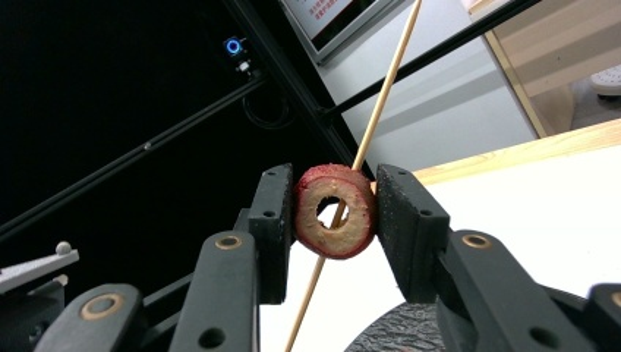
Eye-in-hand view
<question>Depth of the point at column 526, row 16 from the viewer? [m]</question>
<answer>1.23 meters</answer>
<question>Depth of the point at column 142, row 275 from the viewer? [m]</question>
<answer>1.25 meters</answer>
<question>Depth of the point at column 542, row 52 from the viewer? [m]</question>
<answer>1.26 meters</answer>
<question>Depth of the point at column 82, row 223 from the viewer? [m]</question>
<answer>1.15 meters</answer>
